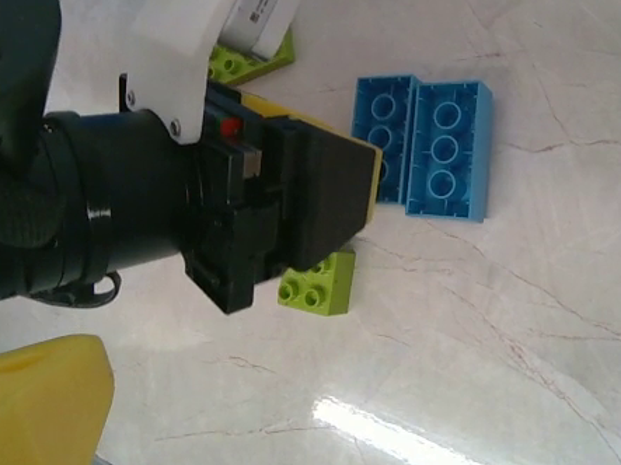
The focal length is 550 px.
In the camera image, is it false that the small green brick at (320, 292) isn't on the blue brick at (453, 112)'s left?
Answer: yes
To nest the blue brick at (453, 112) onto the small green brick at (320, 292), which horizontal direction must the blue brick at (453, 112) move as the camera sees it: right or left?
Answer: left
